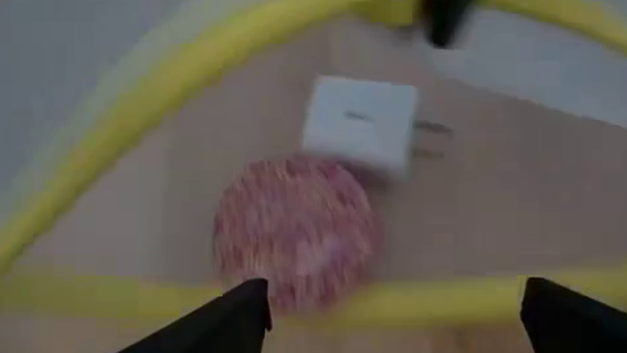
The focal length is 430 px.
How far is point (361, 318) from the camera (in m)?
0.193
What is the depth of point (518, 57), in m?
0.208
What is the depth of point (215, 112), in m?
0.220
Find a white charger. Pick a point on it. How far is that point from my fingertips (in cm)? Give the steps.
Where the fingertips would meet: at (391, 292), depth: about 10.9 cm
White charger: at (360, 123), depth: about 20.9 cm
Forward = object depth - fingertip depth = 20.9 - 10.9 = 10.0 cm
Right of the fingertips: about -0.5 cm
Down from the fingertips: about -6.5 cm
Straight-line distance = sqrt(forward^2 + right^2 + down^2) = sqrt(10.0^2 + (-0.5)^2 + (-6.5)^2) = 11.9 cm
